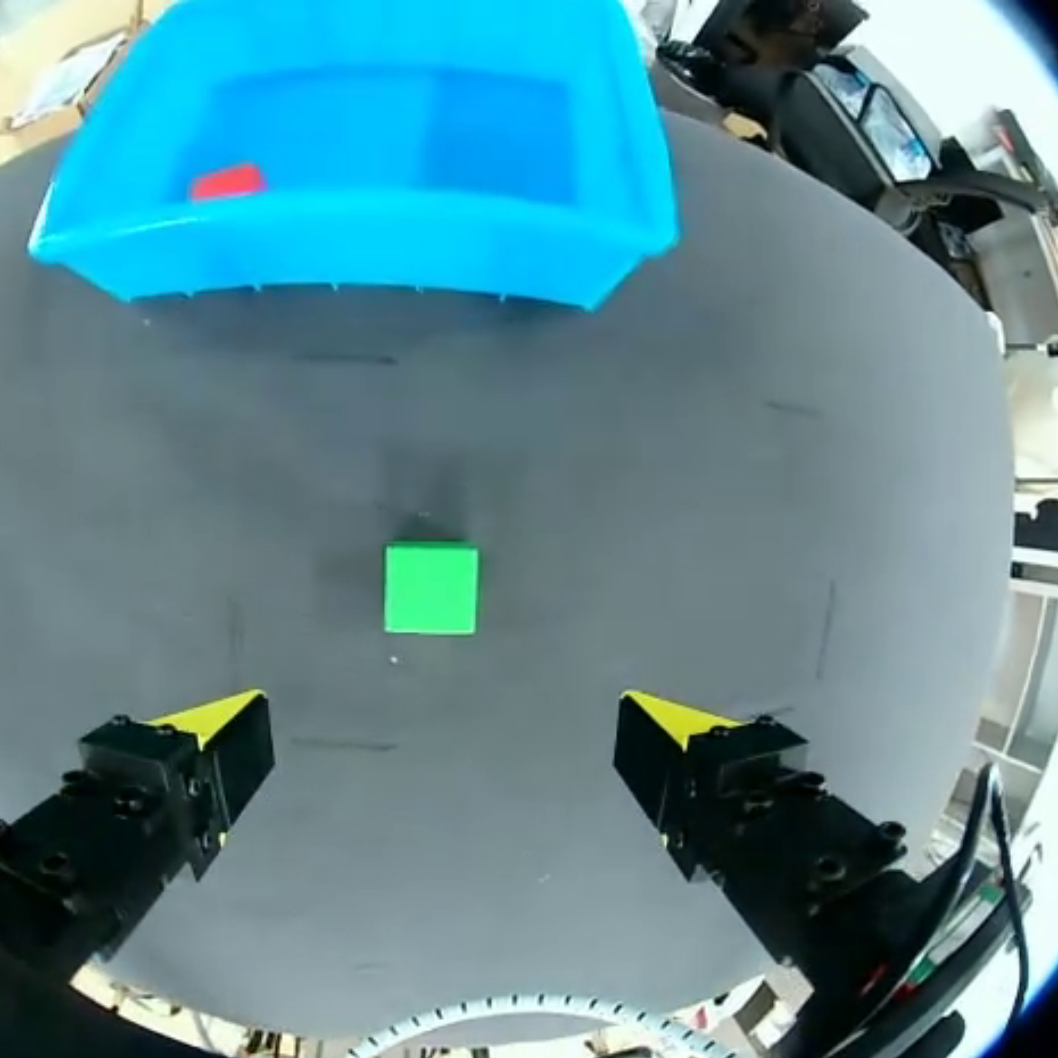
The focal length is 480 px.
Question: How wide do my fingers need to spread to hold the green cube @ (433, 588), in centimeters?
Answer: It's about 3.1 centimeters across.

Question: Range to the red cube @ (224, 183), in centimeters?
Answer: It's roughly 13.7 centimeters from the lens.

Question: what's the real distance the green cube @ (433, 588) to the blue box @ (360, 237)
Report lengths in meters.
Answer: They're about 0.117 meters apart.

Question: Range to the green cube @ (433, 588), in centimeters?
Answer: The green cube @ (433, 588) sits about 15.6 centimeters away.

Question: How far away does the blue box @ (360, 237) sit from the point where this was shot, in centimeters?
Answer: I'd estimate 13.1 centimeters.

